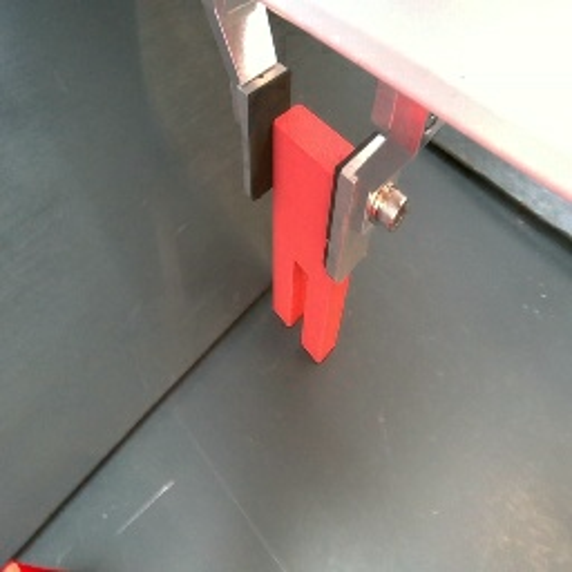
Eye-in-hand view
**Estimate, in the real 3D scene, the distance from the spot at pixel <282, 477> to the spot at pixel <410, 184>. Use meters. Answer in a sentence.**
They're about 0.194 metres apart.

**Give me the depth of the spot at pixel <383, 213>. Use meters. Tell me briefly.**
0.111 metres or so.

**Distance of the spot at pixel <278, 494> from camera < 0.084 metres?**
nope

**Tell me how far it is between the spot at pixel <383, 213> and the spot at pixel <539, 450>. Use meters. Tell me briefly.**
Close to 0.158 metres.

